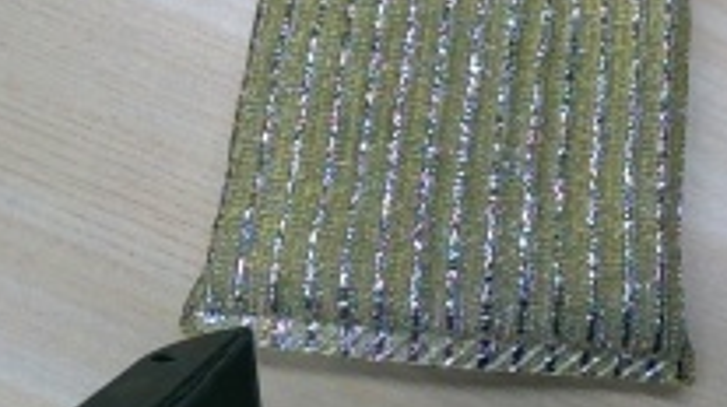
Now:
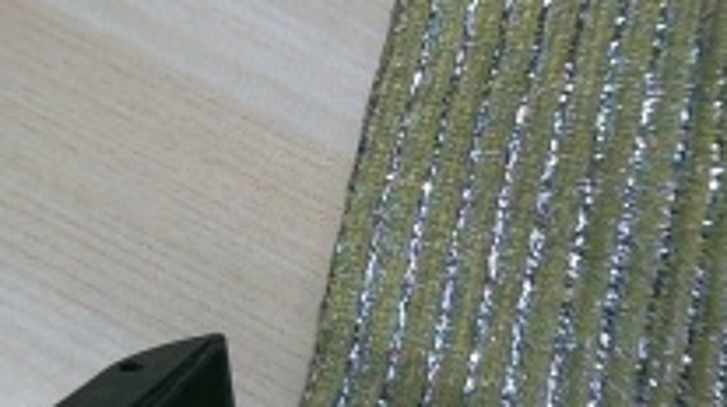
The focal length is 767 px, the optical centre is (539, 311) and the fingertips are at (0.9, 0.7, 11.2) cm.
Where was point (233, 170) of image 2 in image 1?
[148, 56]
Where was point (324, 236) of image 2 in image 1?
[230, 102]
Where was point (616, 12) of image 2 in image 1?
out of view
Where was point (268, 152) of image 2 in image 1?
[178, 40]
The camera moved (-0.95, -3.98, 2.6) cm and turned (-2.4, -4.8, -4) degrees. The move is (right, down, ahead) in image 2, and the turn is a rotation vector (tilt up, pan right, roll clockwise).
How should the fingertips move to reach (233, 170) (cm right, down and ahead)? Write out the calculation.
Same point in image 1: (148, 56)
Lens distortion: small
Corrected for the turn = (148, 56) rotated by (2.4, 4.8, 4) degrees = (240, 6)
Disparity in y = 6 - 170 = -164 px
Pixels from centre = 6 - 311 = -305 px
Depth = (focal length * move down - pixels from centre * move ahead) / disparity = (767 * (-3.98) - (-305) * 2.6) / (-164) = (-3052.66 - (-793)) / (-164) = -2259.66 / (-164) = 13.8 cm
Right of the camera = (x - centre x) * depth / focal length = (233 - 539) * 13.8 / 767 = -5.5 cm
Down from the camera = (y - centre y) * depth / focal length = (170 - 311) * 13.8 / 767 = -2.5 cm
From the fingertips = (right, down, depth) - fingertips = (-5.5, -2.5, 13.8) - (0.9, 0.7, 11.2) = (-6.4, -3.2, 2.6) cm
Between the fingers? no
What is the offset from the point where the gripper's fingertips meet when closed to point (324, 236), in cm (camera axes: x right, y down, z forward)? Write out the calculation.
Same point in image 1: (230, 102)
Lens distortion: small
Corrected for the turn = (230, 102) rotated by (2.4, 4.8, 4) degrees = (315, 55)
Disparity in y = 55 - 236 = -181 px
Pixels from centre = 55 - 311 = -256 px
Depth = (focal length * move down - pixels from centre * move ahead) / disparity = (767 * (-3.98) - (-256) * 2.6) / (-181) = (-3052.66 - (-665.6)) / (-181) = -2387.06 / (-181) = 13.2 cm
Right of the camera = (x - centre x) * depth / focal length = (324 - 539) * 13.2 / 767 = -3.7 cm
Down from the camera = (y - centre y) * depth / focal length = (236 - 311) * 13.2 / 767 = -1.3 cm
From the fingertips = (right, down, depth) - fingertips = (-3.7, -1.3, 13.2) - (0.9, 0.7, 11.2) = (-4.6, -2.0, 2.0) cm
Between the fingers? no
